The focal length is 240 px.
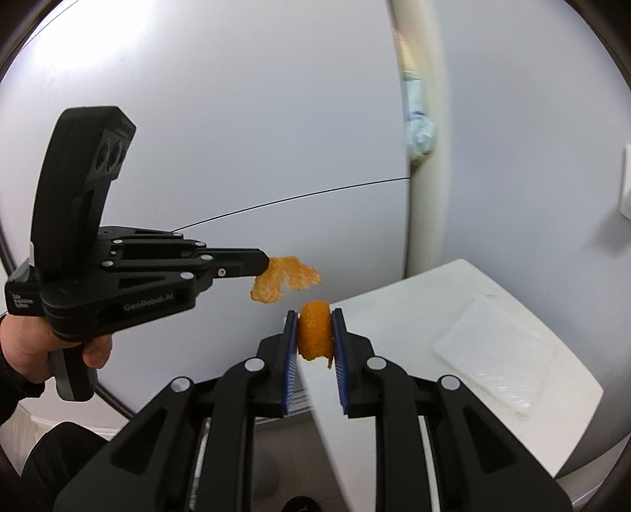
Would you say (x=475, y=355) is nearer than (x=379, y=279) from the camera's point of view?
Yes

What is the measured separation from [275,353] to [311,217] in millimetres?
291

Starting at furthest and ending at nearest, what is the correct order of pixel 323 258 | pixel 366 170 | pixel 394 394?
1. pixel 323 258
2. pixel 366 170
3. pixel 394 394

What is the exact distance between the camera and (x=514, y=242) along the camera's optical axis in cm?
28.9

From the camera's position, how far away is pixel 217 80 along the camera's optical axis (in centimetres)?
22.2

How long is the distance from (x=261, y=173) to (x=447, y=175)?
311 millimetres

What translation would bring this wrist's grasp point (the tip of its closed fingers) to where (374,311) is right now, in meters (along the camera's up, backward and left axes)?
(-0.031, -0.184, -0.079)

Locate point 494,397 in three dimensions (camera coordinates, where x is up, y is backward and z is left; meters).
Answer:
(-0.137, -0.165, -0.182)

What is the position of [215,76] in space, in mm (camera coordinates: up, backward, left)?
(231, -219, 124)

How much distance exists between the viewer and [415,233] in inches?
18.48

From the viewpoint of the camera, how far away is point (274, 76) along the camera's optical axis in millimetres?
241

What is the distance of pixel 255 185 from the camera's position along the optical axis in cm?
31.1

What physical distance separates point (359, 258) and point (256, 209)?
200mm

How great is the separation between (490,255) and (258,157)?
0.408m

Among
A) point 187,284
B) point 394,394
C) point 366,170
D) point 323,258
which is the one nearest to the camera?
point 394,394

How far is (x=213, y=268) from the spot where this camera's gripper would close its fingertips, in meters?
0.068

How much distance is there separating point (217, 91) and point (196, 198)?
0.486 ft

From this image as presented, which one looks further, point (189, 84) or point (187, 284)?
point (189, 84)

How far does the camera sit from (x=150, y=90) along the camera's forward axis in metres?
0.196

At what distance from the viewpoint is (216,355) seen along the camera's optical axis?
45.1cm

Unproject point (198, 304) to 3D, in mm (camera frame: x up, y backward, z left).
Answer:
(-73, -376, 198)

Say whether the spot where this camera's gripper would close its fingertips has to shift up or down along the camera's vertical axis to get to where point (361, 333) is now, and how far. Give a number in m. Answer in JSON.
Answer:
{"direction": "down", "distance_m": 0.052}

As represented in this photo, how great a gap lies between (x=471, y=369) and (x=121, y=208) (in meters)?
0.487

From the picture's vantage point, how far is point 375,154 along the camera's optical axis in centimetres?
33.9

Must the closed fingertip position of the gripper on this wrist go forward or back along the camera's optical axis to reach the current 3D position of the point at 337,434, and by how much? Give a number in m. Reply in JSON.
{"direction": "forward", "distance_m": 0.053}

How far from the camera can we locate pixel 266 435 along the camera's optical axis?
617mm

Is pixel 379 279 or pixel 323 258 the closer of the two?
pixel 323 258
